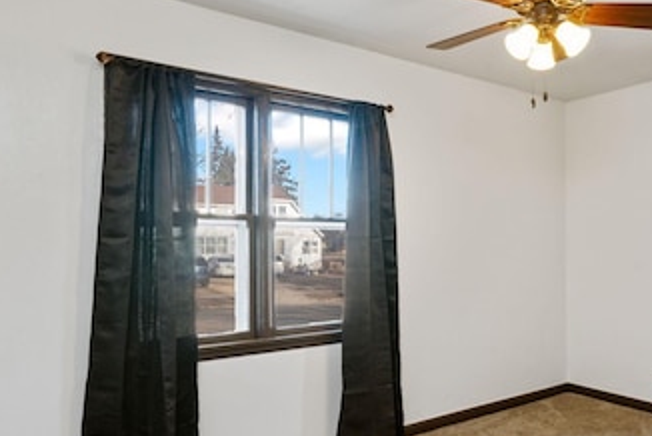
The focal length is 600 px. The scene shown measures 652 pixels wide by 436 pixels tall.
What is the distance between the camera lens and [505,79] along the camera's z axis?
4.40m

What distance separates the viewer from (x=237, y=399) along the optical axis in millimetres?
3377

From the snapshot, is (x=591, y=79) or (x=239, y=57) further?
(x=591, y=79)

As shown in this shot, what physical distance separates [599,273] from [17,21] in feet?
13.3

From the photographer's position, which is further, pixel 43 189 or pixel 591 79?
pixel 591 79

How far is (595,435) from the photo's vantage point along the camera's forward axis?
3721 mm

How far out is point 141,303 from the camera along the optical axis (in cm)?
302

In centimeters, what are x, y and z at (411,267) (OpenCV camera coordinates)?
(59, 34, 405)

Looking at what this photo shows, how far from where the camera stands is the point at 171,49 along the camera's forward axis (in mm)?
3316

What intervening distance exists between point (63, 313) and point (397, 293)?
5.90 feet

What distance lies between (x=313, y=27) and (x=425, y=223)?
143cm

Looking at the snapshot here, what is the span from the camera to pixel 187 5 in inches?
133

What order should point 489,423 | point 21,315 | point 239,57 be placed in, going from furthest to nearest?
point 489,423
point 239,57
point 21,315

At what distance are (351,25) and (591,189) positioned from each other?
246cm

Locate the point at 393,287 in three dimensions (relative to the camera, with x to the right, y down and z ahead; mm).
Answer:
(435, 438, 3770)

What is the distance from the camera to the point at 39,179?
2986mm

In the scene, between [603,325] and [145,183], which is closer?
[145,183]

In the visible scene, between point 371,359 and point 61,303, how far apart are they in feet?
5.38

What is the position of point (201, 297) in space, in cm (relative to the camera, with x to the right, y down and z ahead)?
(-65, 44, 347)

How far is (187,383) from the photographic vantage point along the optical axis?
309 centimetres

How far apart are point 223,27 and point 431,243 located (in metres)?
1.85

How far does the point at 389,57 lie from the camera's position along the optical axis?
4.03m

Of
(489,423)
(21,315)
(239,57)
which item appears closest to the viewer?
(21,315)
